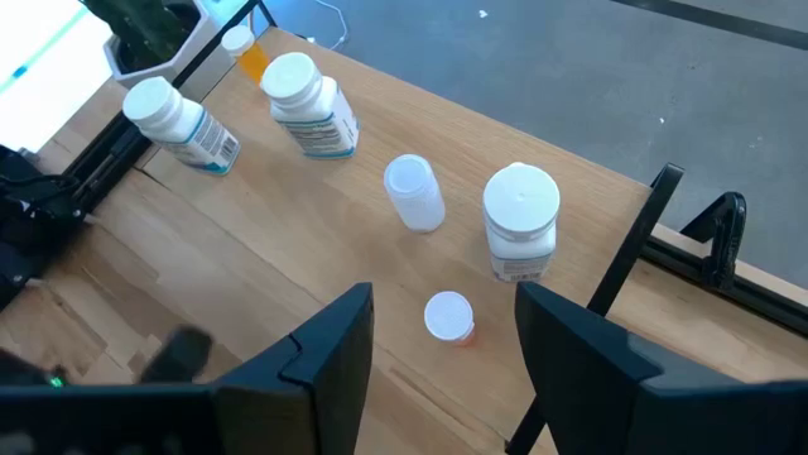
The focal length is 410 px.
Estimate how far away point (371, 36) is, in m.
1.76
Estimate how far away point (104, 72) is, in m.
0.68
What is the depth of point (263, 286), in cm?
47.9
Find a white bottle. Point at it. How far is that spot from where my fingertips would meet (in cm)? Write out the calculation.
Where the fingertips would meet: at (453, 298), depth ≈ 10.9 cm
White bottle: at (312, 113), depth ≈ 29.0 cm
Ahead = object depth - fingertip depth = 29.0 - 10.9 = 18.1 cm
Right of the fingertips ≈ -8.2 cm
Down from the fingertips ≈ -10.1 cm
Straight-line distance = sqrt(ahead^2 + right^2 + down^2) = sqrt(18.1^2 + (-8.2)^2 + (-10.1)^2) = 22.3 cm
